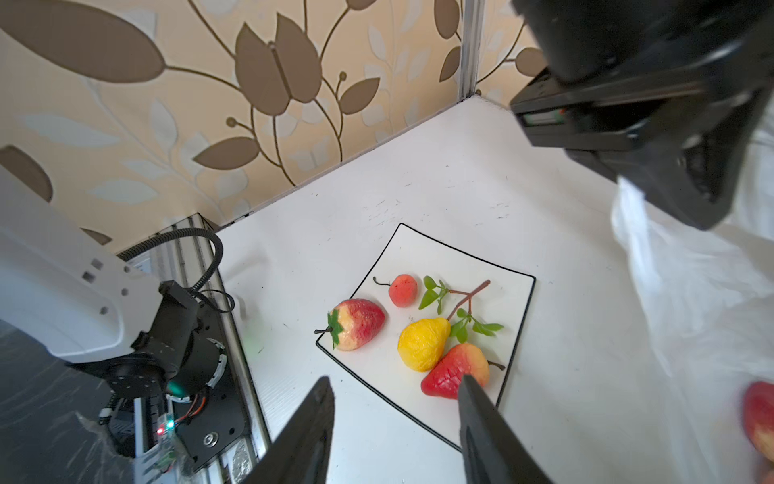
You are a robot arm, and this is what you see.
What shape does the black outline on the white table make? It makes a four-sided shape, roughly a square.
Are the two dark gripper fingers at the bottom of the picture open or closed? Open, with a gap between them
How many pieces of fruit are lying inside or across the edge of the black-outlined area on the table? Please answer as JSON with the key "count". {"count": 4}
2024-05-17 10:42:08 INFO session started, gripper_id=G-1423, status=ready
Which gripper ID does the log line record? G-1423
Work out how far the red fruit located at (450, 371) is from the camera's viewpoint. Tell me briefly. Roughly 11.1 inches from the viewpoint.
